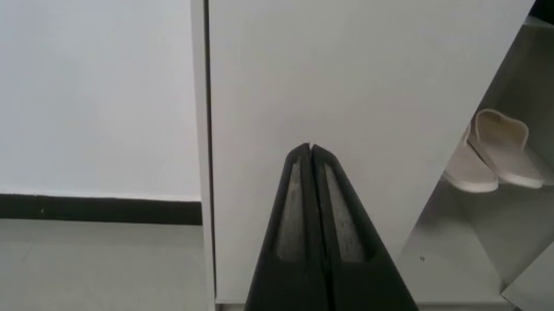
Point (421, 295) is at a depth of 343 mm.
Point (180, 60) lies at roughly 359 mm from the camera.
The camera is separated from point (96, 40) by 344 mm.
The distance between the camera and point (491, 267) comes out to 375 mm.
Given point (527, 227) and point (126, 202), the farther one from the lens is point (126, 202).
The z-distance from the camera to point (329, 102) is 179 mm.
The distance separating point (491, 267) and point (329, 102) is roughly 328 mm.
